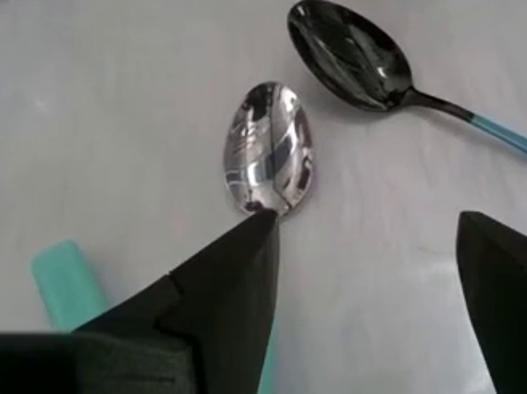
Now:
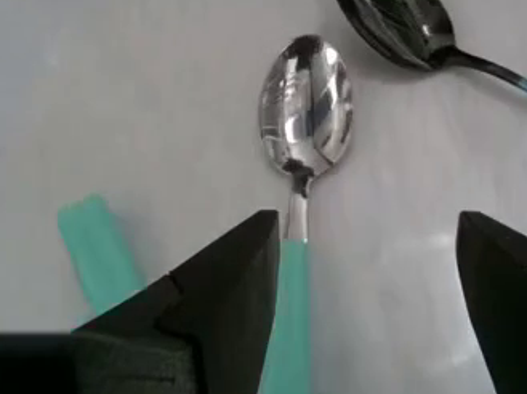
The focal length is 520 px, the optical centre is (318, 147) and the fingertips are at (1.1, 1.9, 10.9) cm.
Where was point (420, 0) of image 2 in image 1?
[373, 44]
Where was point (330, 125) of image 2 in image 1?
[290, 169]
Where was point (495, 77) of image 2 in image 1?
[451, 115]
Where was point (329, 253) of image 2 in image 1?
[292, 292]
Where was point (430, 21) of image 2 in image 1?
[385, 64]
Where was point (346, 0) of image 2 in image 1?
[303, 46]
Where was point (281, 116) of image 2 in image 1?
[243, 161]
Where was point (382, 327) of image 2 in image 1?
[345, 361]
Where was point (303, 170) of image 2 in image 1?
[266, 210]
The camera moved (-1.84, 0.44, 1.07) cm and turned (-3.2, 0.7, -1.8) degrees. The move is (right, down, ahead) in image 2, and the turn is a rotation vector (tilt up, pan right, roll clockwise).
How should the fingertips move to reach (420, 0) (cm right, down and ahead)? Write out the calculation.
Same point in image 1: (373, 44)
Lens distortion: small
With the camera's turn undone = (373, 44) rotated by (3.2, -0.7, 1.8) degrees = (371, 15)
Shift in x = 371 - 420 = -49 px
Pixels from centre = 371 - 318 = 53 px
Depth = (focal length × move right - pixels from centre × move ahead) / shift = (520 × (-1.84) - 53 × 1.07) / (-49) = (-956.8 - 56.71) / (-49) = -1013.51 / (-49) = 20.7 cm
Right of the camera = (x - centre x) × depth / focal length = (420 - 318) × 20.7 / 520 = 4.1 cm
Down from the camera = (y - centre y) × depth / focal length = (0 - 147) × 20.7 / 520 = -5.9 cm
Offset = (right, down, depth) - fingertips = (4.1, -5.9, 20.7) - (1.1, 1.9, 10.9) = (3.0, -7.8, 9.8) cm
If I closed now, would that point be between the fingertips? no
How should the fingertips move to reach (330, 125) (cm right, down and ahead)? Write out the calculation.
Same point in image 1: (290, 169)
Lens distortion: small
With the camera's turn undone = (290, 169) rotated by (3.2, -0.7, 1.8) degrees = (283, 139)
Shift in x = 283 - 330 = -47 px
Pixels from centre = 283 - 318 = -35 px
Depth = (focal length × move right - pixels from centre × move ahead) / shift = (520 × (-1.84) - (-35) × 1.07) / (-47) = (-956.8 - (-37.45)) / (-47) = -919.35 / (-47) = 19.6 cm
Right of the camera = (x - centre x) × depth / focal length = (330 - 318) × 19.6 / 520 = 0.5 cm
Down from the camera = (y - centre y) × depth / focal length = (125 - 147) × 19.6 / 520 = -0.8 cm
Offset = (right, down, depth) - fingertips = (0.5, -0.8, 19.6) - (1.1, 1.9, 10.9) = (-0.6, -2.7, 8.7) cm
If I closed now, would that point be between the fingertips? no
